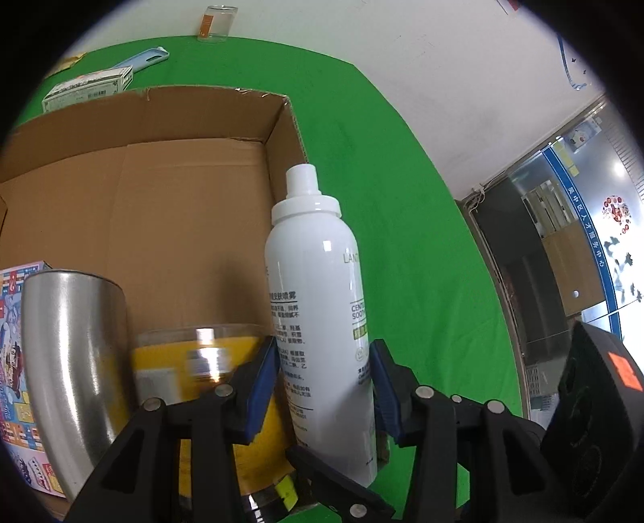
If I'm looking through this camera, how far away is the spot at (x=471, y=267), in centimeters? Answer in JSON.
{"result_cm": 39.4}
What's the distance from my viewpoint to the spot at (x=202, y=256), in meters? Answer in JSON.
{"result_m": 0.199}
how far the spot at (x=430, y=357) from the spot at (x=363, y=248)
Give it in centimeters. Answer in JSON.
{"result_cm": 15.9}
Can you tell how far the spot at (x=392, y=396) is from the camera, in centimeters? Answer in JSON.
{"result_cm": 7.7}
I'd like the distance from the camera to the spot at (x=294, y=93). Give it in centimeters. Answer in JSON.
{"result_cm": 39.5}
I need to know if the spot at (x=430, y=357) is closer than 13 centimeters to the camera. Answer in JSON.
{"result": false}
